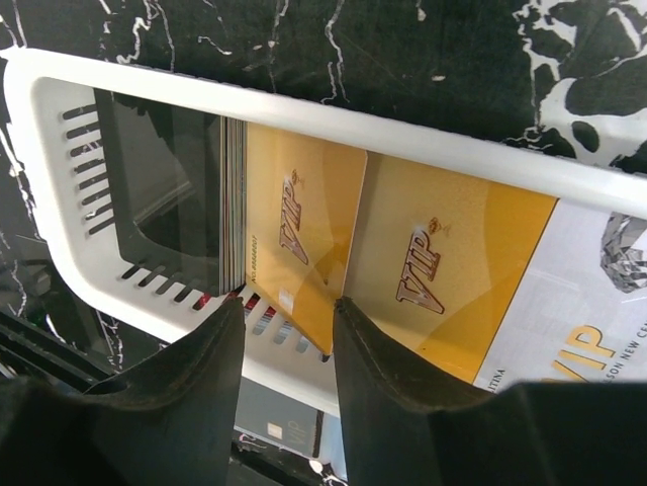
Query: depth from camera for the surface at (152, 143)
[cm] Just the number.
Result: 15.7
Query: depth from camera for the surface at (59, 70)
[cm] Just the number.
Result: 12.7
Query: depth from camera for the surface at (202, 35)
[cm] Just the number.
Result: 14.9
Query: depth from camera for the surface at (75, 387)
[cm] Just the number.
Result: 32.8
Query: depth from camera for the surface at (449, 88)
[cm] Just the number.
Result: 13.1
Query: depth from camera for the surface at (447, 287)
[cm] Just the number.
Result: 13.7
